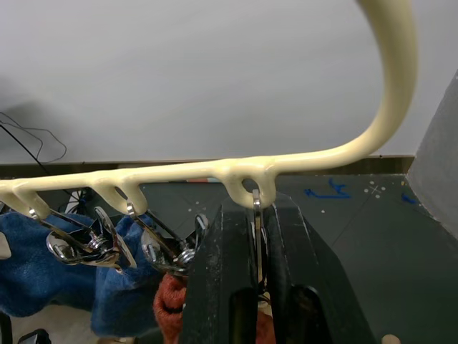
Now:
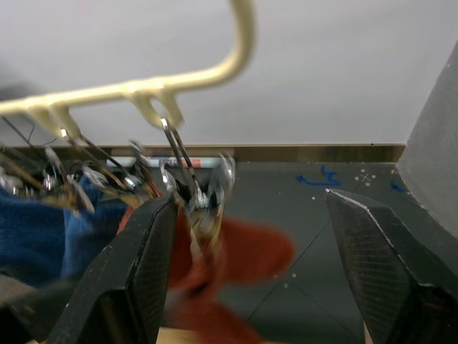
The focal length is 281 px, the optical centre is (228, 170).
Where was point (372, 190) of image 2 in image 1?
[382, 202]
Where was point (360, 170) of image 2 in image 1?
[369, 182]
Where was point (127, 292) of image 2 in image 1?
on the gripper
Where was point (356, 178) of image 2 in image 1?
[366, 190]
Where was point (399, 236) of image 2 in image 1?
on the gripper
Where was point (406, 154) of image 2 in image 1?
[415, 165]
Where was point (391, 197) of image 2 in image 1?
[403, 209]
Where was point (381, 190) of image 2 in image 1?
[392, 202]
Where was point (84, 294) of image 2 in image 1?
on the gripper
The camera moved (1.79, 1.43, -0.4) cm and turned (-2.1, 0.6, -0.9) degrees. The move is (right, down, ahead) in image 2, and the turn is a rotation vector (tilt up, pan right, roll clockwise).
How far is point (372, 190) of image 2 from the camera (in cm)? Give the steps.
Same point in image 1: (382, 202)
Lens distortion: small
With the camera's turn undone = (382, 202) rotated by (2.1, -0.6, 0.9) degrees = (377, 194)
Parallax in x = 377 - 372 = 5 px, too small to triangulate
Estimated depth ≈ 93.6 cm
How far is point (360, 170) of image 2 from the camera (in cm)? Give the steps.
Same point in image 1: (369, 182)
Lens distortion: small
With the camera's turn undone = (369, 182) rotated by (2.1, -0.6, 0.9) degrees = (365, 174)
Parallax in x = 365 - 360 = 5 px, too small to triangulate
Estimated depth ≈ 98.6 cm
